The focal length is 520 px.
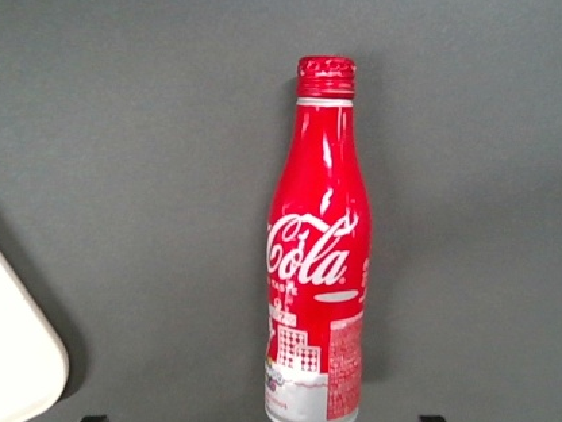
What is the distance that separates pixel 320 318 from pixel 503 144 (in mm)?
140

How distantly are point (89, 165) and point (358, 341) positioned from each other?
0.566ft

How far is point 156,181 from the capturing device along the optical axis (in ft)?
0.95

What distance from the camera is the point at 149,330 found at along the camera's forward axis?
0.994ft

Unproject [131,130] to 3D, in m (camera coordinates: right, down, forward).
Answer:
(-0.080, -0.043, 0.286)

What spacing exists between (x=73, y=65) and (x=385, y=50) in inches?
6.46

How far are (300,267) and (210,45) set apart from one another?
12.7 centimetres

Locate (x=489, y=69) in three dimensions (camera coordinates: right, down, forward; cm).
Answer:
(11.0, -7.4, 27.7)

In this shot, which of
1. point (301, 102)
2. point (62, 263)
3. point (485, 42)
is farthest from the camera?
point (62, 263)

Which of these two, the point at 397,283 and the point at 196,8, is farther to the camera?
the point at 397,283

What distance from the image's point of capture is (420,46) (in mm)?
276

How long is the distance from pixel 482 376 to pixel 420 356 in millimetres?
41

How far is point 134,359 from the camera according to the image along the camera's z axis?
1.003 feet

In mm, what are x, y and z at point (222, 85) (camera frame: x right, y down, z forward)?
(-31, -66, 281)

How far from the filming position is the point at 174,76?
0.922ft

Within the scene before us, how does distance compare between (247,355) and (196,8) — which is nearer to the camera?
(196,8)

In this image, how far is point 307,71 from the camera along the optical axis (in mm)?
242

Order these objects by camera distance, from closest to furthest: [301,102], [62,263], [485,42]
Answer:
[301,102], [485,42], [62,263]

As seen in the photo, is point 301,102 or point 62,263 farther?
point 62,263

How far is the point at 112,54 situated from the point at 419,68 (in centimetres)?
16.1

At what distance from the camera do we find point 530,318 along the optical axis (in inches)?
11.79

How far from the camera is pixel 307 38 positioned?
0.908 feet

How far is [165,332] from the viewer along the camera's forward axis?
0.994ft
